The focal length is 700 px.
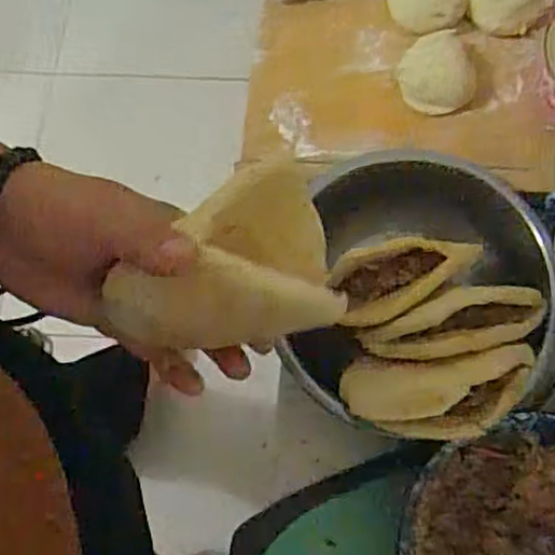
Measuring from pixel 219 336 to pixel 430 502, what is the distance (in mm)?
194

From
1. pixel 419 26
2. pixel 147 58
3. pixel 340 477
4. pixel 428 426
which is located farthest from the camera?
pixel 147 58

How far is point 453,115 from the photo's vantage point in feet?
1.81

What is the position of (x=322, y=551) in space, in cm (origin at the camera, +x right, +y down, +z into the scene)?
(3.1, 18.5, 48.5)

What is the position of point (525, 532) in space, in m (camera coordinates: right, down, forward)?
(0.156, 0.161, 0.441)

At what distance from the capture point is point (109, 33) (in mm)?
617

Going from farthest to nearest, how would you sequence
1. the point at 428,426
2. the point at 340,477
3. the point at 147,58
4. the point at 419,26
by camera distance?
1. the point at 147,58
2. the point at 419,26
3. the point at 340,477
4. the point at 428,426

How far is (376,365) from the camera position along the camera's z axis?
0.45 m

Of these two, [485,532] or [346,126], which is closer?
[485,532]

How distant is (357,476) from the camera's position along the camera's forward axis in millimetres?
500

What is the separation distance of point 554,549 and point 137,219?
32.5 centimetres

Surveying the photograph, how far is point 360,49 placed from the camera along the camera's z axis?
1.886 ft

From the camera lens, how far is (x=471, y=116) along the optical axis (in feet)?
1.80

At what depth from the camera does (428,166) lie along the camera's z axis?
50.9 centimetres

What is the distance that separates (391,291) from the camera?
0.47 meters

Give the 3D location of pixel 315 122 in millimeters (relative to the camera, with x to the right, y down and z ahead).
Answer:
(31, -126, 562)

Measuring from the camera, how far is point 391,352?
0.45 m

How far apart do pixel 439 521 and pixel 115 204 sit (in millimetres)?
286

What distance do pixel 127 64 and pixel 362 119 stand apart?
22.2cm

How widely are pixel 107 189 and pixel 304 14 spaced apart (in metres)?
0.33

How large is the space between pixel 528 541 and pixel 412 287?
17.5 centimetres

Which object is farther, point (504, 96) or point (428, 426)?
point (504, 96)

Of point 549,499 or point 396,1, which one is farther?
point 396,1
